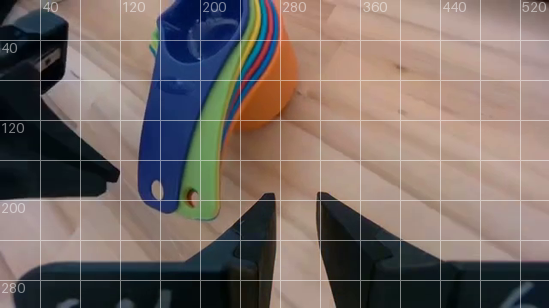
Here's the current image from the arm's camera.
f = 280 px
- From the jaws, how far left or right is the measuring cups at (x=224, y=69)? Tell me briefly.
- Roughly 3.3cm to the left for the measuring cups at (x=224, y=69).
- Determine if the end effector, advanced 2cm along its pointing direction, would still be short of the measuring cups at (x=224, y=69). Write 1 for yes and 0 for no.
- 1
